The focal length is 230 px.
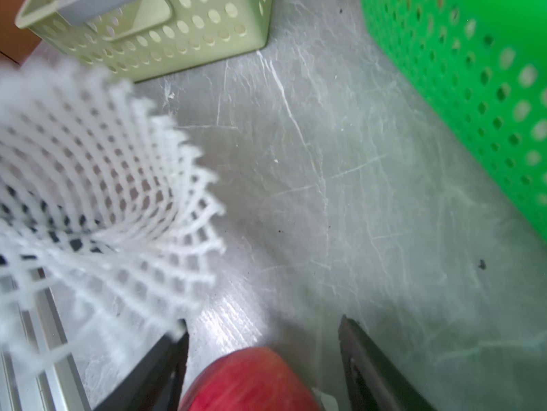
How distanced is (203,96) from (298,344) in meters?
0.194

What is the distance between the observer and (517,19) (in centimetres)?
5.7

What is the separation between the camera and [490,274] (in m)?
0.108

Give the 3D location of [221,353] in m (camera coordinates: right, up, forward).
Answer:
(-0.031, -0.080, 0.135)

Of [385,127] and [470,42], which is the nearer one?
[470,42]

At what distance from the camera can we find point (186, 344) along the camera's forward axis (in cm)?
9.3

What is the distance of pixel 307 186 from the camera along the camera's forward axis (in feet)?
0.482

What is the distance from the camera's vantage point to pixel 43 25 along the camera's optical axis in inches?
6.99

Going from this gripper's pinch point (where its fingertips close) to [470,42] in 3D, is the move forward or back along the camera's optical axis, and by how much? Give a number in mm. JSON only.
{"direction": "back", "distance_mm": 22}

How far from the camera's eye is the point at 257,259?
14.4 cm

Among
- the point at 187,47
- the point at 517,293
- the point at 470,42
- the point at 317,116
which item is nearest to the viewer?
the point at 470,42

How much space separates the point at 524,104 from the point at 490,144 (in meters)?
0.031

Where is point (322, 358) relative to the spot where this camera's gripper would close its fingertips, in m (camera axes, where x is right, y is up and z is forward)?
(0.028, -0.023, 0.023)

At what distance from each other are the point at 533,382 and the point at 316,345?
0.083 metres

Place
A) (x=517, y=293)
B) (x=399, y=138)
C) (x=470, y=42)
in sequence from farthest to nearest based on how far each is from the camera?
(x=399, y=138) → (x=517, y=293) → (x=470, y=42)

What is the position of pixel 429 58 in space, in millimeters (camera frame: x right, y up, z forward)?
(67, 59, 101)

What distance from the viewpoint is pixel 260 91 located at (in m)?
0.182

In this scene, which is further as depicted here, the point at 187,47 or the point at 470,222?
the point at 187,47

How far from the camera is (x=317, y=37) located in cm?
17.8

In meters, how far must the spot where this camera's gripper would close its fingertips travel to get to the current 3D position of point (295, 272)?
0.044

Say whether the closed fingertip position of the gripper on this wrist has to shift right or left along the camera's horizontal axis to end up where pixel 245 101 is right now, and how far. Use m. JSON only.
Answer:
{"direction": "left", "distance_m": 0.020}

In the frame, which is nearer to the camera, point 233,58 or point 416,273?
point 416,273

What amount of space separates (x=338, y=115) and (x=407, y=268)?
0.095 meters

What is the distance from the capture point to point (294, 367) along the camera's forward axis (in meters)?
0.122

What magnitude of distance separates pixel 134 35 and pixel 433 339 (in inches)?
11.02

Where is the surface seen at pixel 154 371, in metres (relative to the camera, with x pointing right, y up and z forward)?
(-0.036, -0.046, 0.068)

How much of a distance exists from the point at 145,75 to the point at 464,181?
0.918 feet
